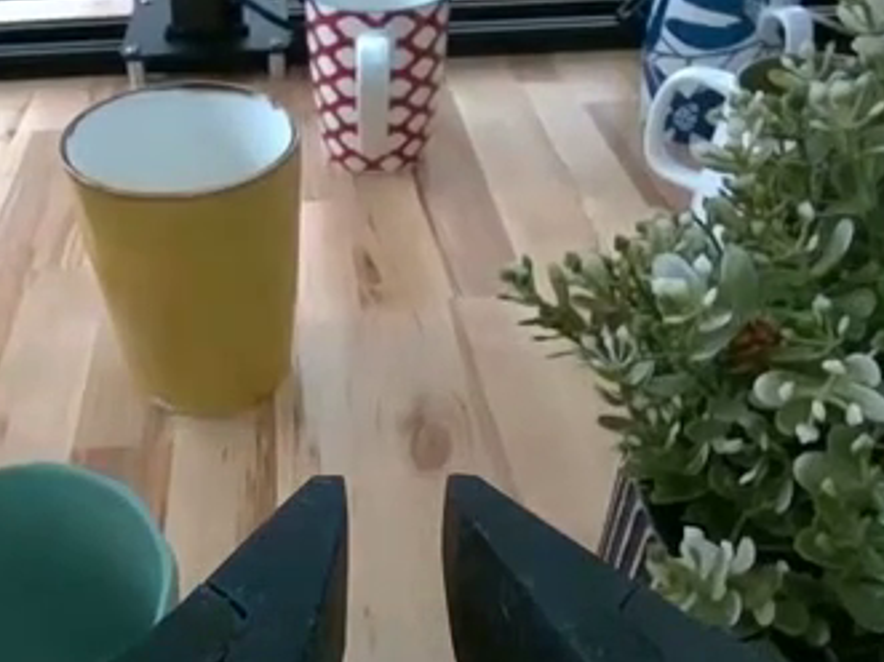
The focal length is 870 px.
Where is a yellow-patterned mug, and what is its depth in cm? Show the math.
Pixel: (180, 148)
Opposite edges: (180, 84), (180, 409)
Size in the image = 409 - 84 = 325 px
Physical size ≈ 13.9 cm
Depth = focal length × physical size / size in the image = 870 × 13.9 / 325 = 37.2 cm
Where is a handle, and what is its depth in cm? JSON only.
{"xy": [369, 41], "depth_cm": 46.2}
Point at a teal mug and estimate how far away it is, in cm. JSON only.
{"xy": [4, 585], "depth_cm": 24.4}
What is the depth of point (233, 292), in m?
0.339
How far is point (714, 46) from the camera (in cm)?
50.6
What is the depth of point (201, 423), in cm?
38.2
